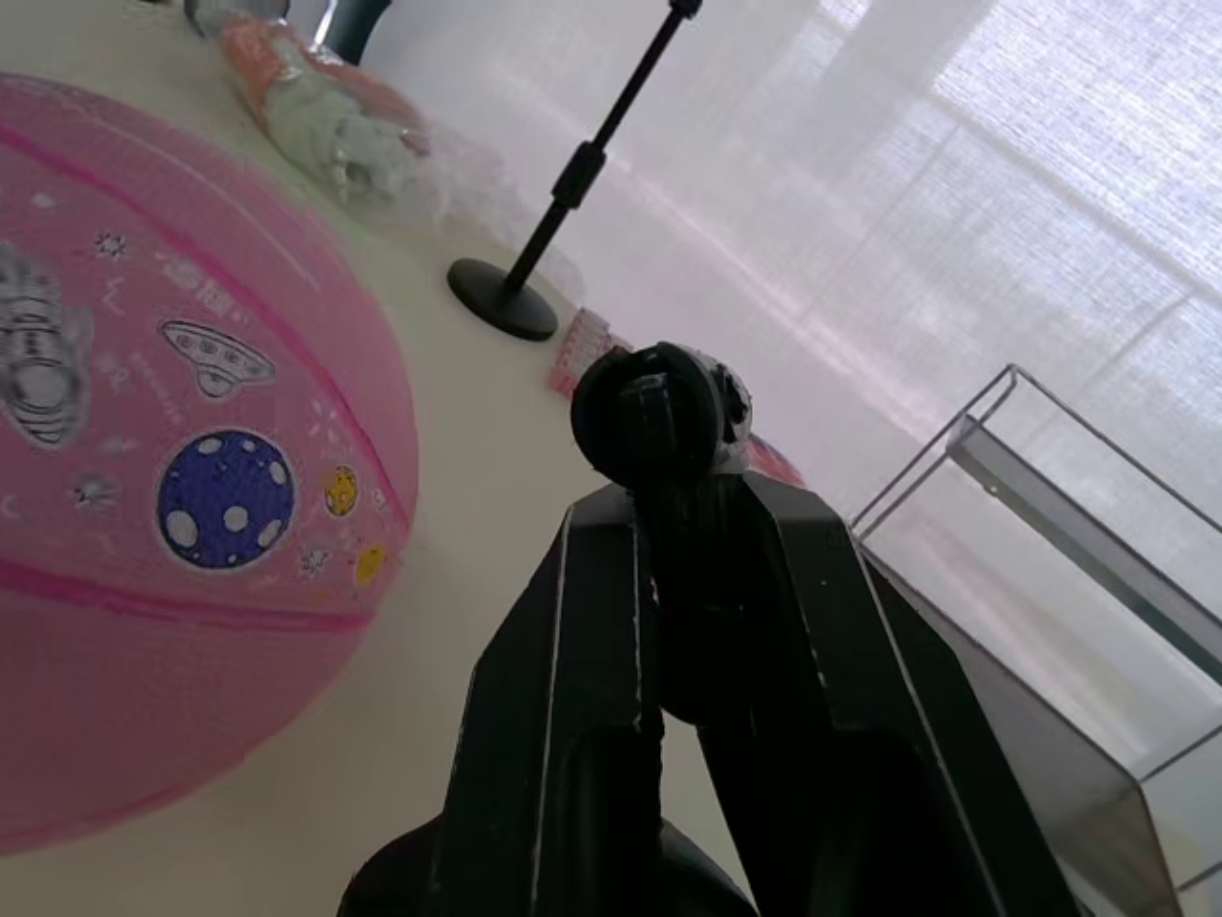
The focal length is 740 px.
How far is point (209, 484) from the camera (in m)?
0.139
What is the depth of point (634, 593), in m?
0.069
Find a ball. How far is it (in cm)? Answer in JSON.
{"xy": [210, 425], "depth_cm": 14.1}
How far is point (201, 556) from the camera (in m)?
0.139
